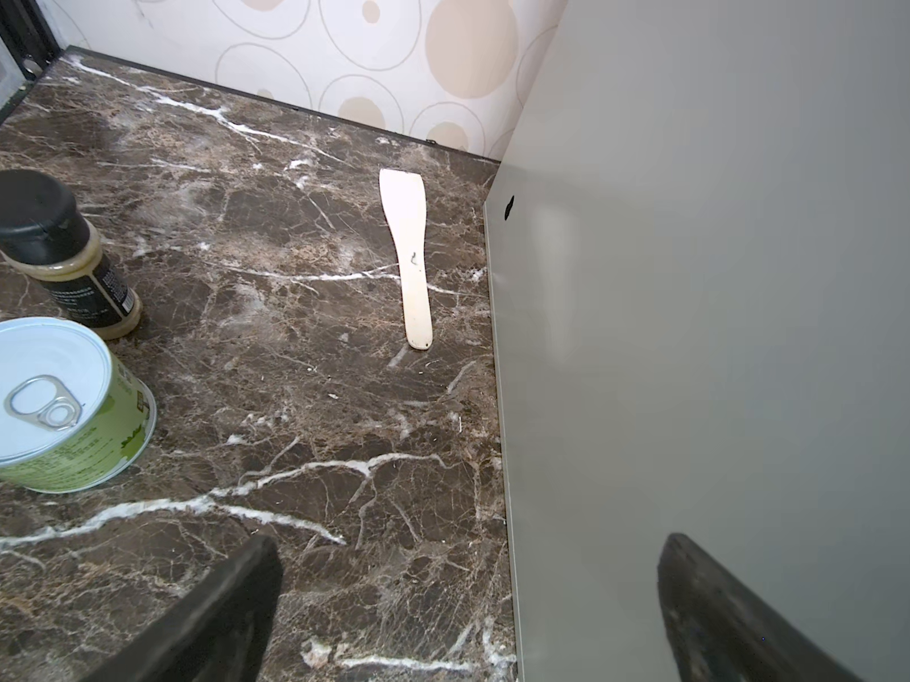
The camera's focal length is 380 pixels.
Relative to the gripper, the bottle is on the left.
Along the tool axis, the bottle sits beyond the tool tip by 13.8cm.
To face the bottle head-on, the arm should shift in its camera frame up.
